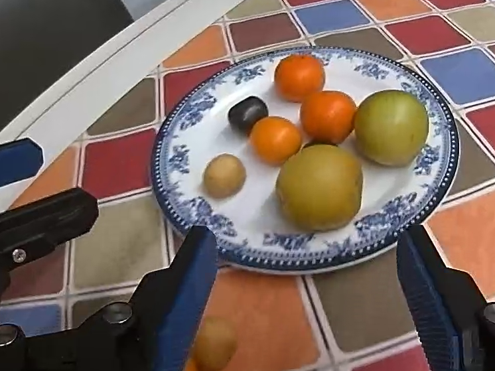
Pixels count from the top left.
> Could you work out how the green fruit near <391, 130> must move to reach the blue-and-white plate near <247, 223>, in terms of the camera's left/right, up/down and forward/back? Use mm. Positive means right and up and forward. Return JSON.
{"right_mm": -88, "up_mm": -57, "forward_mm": -4}
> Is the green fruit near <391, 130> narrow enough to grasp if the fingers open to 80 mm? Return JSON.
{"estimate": true}
